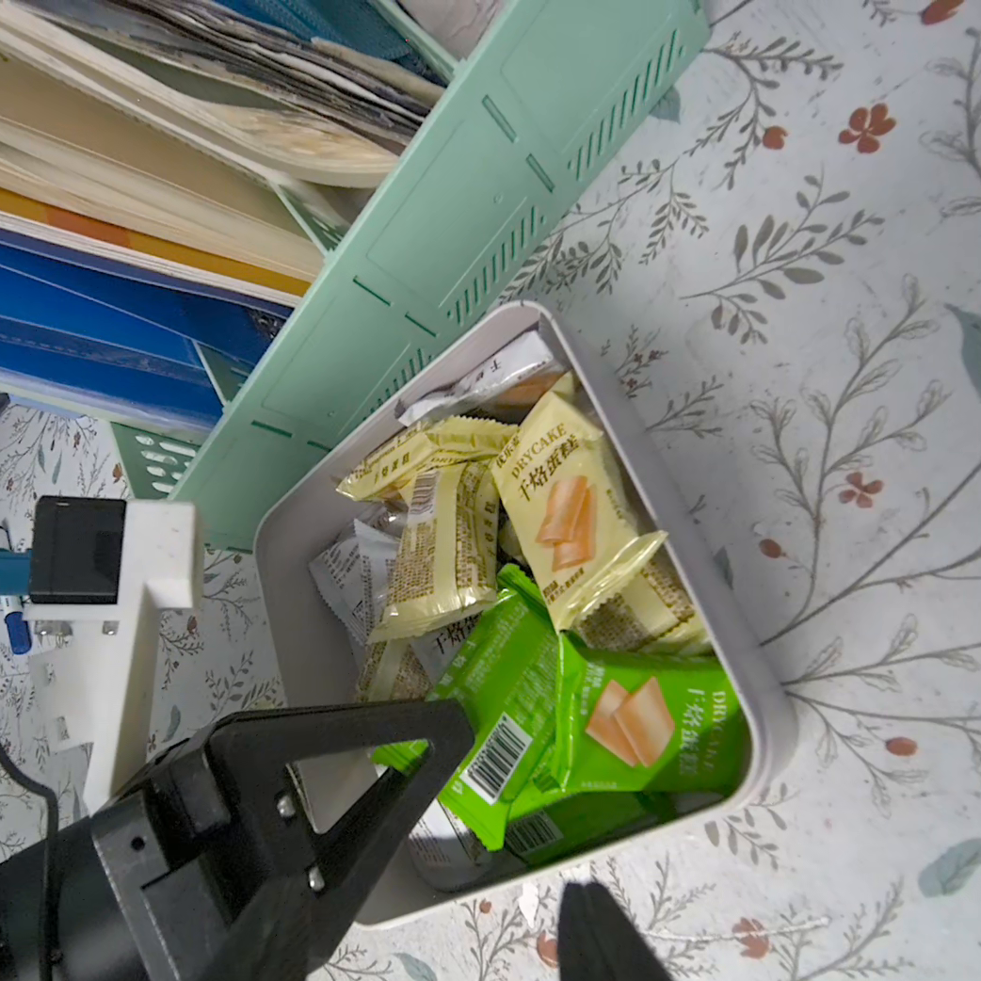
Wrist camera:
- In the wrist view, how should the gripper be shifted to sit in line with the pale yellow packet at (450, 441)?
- 0.1 inches to the right, 0.4 inches up
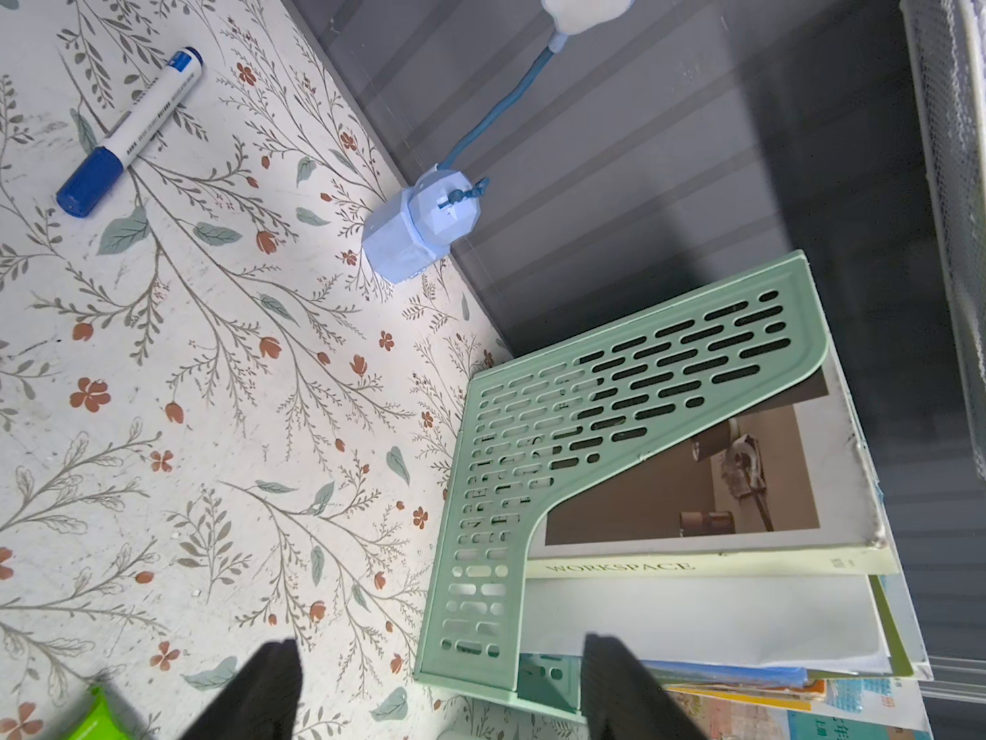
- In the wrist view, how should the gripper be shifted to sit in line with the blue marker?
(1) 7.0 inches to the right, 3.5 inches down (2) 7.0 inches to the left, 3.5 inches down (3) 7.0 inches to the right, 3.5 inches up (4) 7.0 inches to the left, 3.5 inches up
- 4
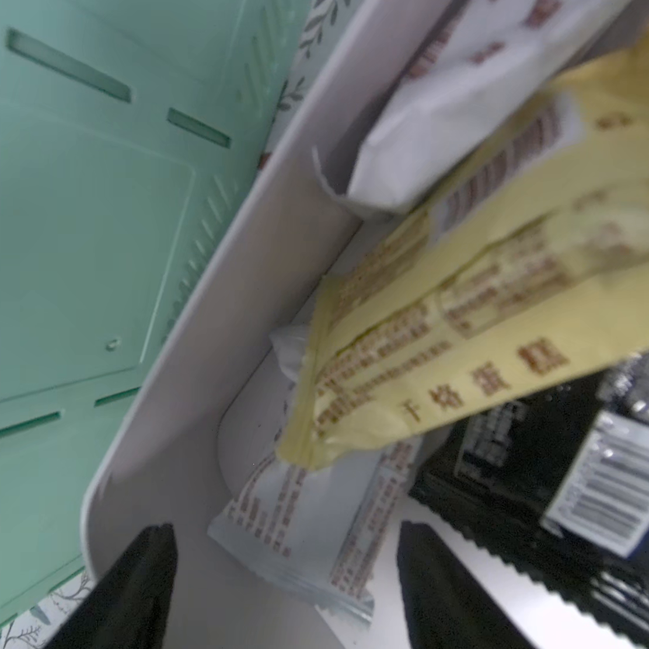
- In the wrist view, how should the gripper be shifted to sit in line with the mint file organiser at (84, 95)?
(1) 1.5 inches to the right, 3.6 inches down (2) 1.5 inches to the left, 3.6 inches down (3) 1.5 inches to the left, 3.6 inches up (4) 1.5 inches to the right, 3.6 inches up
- 3
